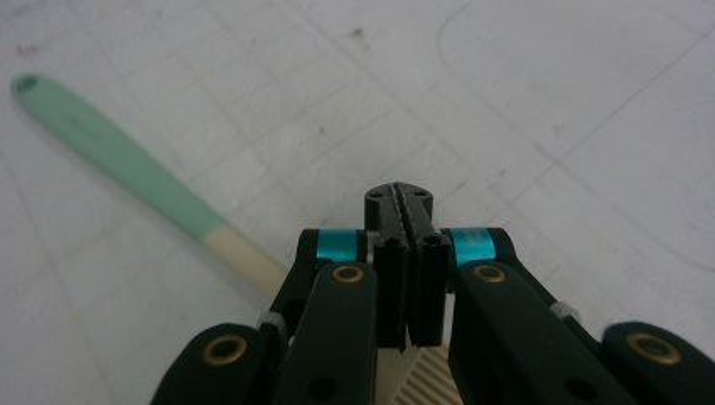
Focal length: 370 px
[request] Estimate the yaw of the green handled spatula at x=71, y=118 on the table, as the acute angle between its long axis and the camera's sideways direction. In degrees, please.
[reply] 37
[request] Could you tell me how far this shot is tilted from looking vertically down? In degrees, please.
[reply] 25
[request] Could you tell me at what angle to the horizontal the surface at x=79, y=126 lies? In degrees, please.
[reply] 0
